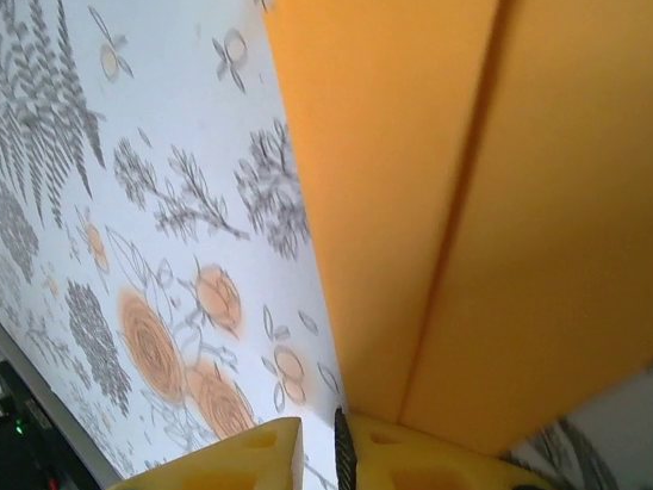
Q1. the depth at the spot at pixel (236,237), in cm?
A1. ~10 cm.

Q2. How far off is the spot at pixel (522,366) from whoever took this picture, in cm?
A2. ~6 cm.

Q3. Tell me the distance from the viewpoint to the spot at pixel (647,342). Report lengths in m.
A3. ~0.05 m.

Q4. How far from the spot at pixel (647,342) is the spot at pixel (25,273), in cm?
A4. ~29 cm.

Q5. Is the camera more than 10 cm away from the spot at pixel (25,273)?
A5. Yes.

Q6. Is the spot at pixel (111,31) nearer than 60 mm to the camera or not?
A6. No.

